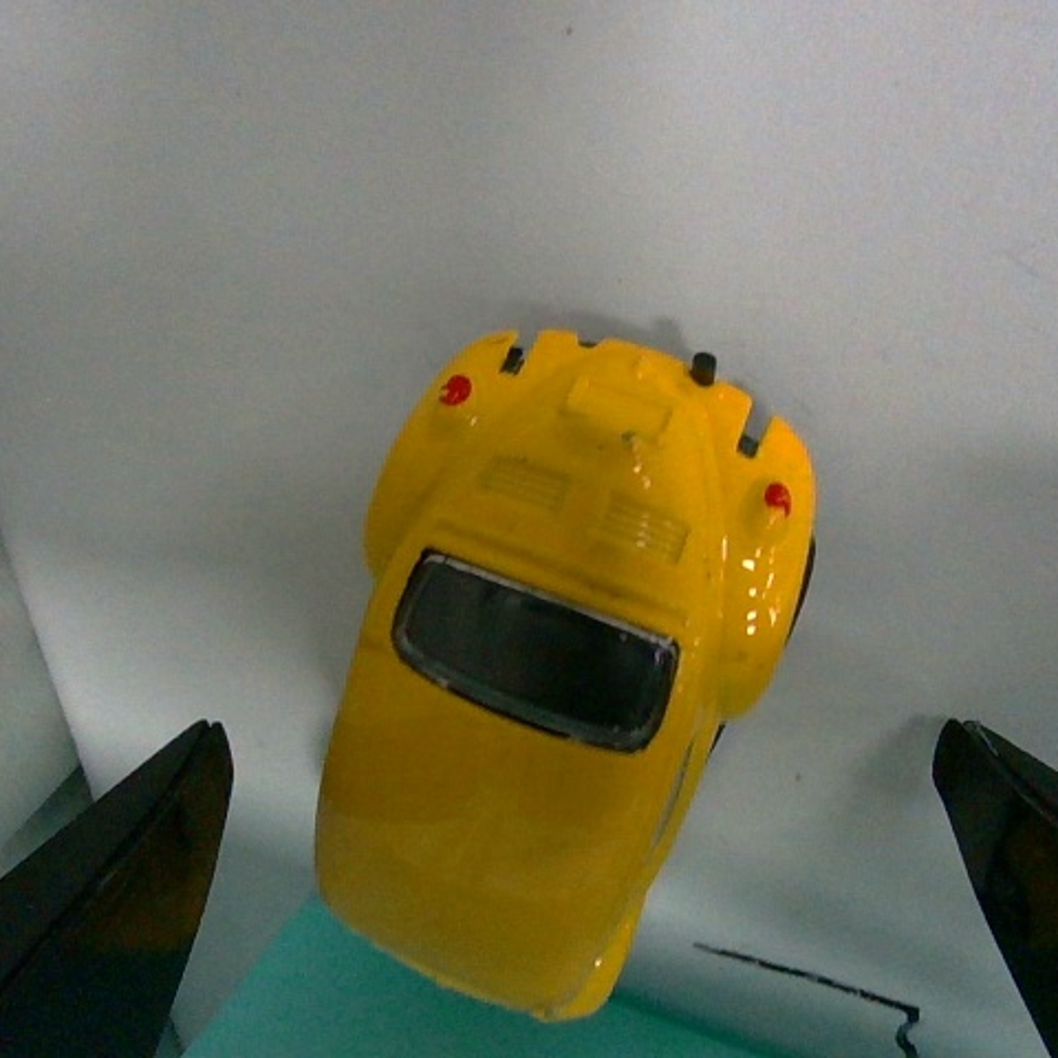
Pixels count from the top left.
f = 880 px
[INFO] grip width for the toy at column 560, row 682 (inches): 1.4
[INFO] the toy at column 560, row 682 size along longest axis (inches): 2.6
